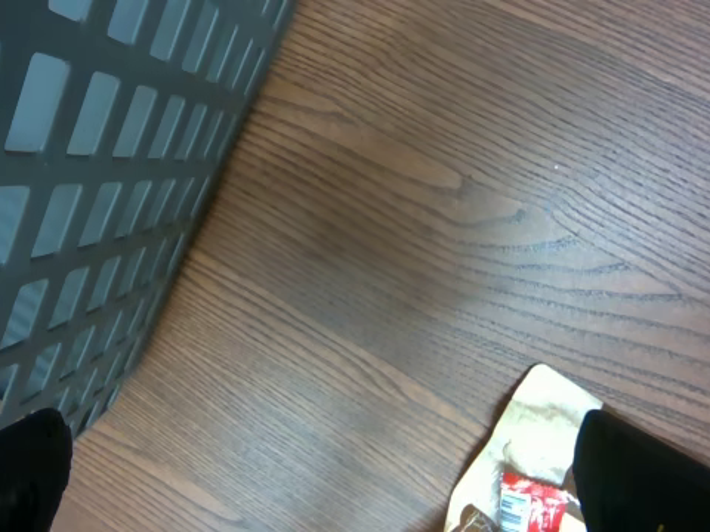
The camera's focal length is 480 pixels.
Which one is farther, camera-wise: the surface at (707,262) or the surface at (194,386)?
the surface at (194,386)

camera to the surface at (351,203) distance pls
11.7 in

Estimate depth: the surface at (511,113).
10.8 in

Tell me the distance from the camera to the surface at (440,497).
12.4 in

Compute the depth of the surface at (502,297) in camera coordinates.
11.4 in

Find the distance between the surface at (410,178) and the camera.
11.4 in

